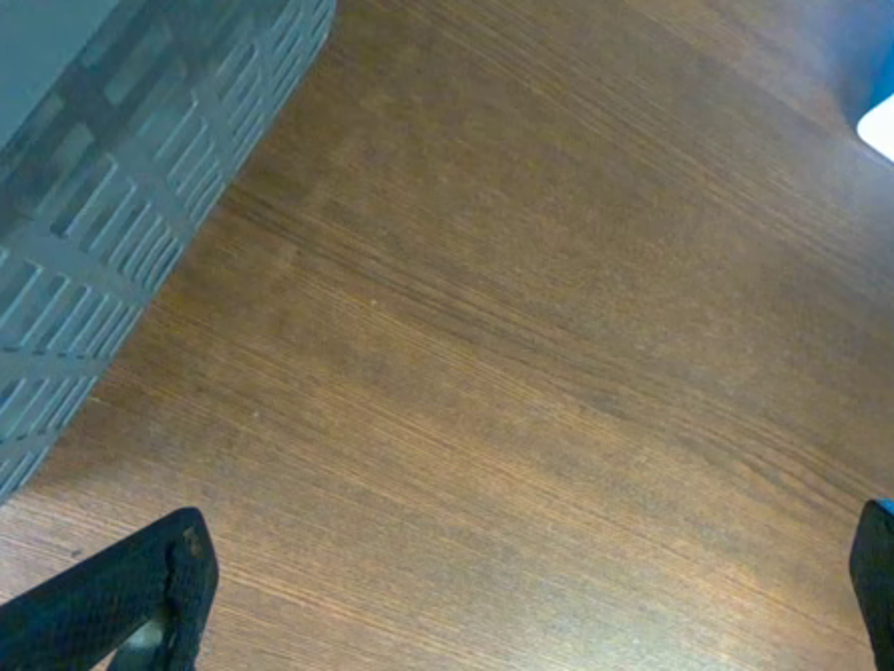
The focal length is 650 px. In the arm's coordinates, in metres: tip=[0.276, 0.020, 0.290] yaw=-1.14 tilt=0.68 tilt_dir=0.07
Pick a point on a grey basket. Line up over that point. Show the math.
Grey basket: at (97, 79)
Spot straight below the gripper: (392, 451)
Gap right in the image ≈ -0.091 m
Gap up in the image ≈ 0.099 m
Image right, in the arm's axes = (cos(yaw), sin(yaw)) = (cos(-1.14), sin(-1.14)) = (0.418, -0.909)
Image up, in the arm's axes = (-sin(yaw), cos(yaw)) = (0.909, 0.418)
Move = gap right * image right + gap up * image up = -0.091 * (0.418, -0.909) + 0.099 * (0.909, 0.418) = (0.052, 0.124) m
Target = tip + move = (0.276, 0.020) + (0.052, 0.124) = (0.328, 0.144) m
Length of the move = sqrt(0.052^2 + 0.124^2) = 0.134 m
Lined up to begin with (within 0.02 m)? 0.134 >= 0.02, so no
